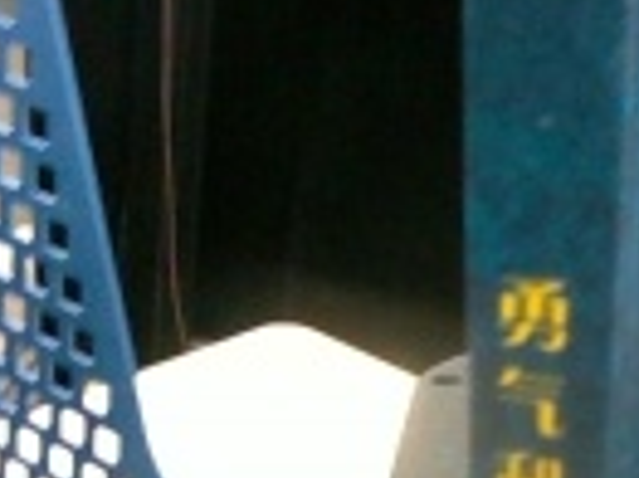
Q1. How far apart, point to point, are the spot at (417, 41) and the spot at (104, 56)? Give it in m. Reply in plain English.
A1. Going straight from the spot at (417, 41) to the spot at (104, 56) covers 0.44 m.

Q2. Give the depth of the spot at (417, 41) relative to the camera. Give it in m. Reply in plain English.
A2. In camera coordinates, the spot at (417, 41) has a depth of 1.53 m.

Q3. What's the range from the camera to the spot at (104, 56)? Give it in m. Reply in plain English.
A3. In camera coordinates, the spot at (104, 56) has a depth of 1.63 m.

